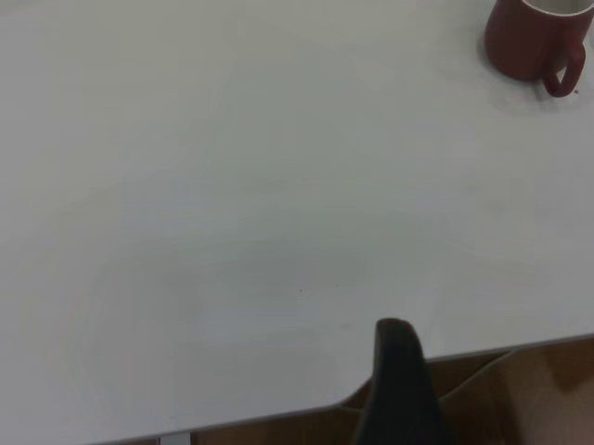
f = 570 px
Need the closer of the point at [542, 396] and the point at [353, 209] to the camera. The point at [353, 209]
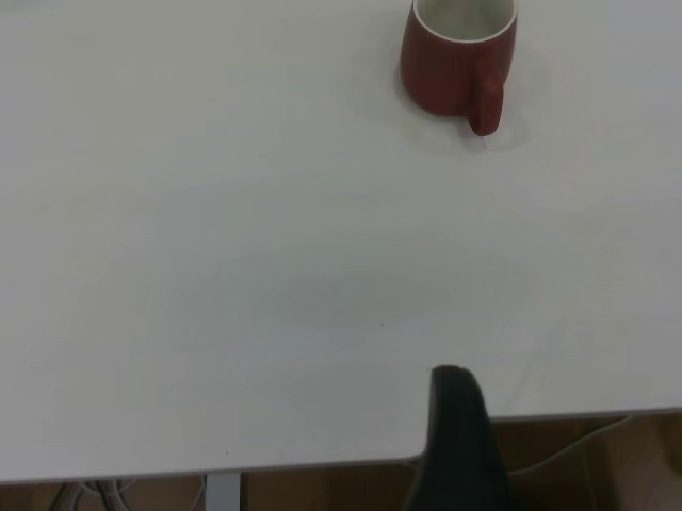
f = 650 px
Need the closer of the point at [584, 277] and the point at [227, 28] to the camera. The point at [584, 277]
